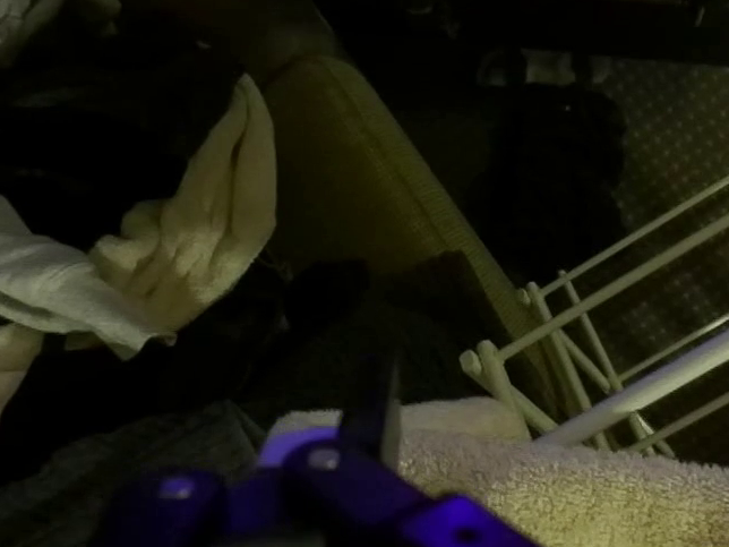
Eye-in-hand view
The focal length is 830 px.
direct distance the point at (217, 425)–the point at (272, 328) (inches): 6.5
additional distance the point at (678, 222) beyond the point at (131, 229) (inches): 27.4
straight-line distance the point at (385, 312) to the point at (44, 93) (inches): 13.4
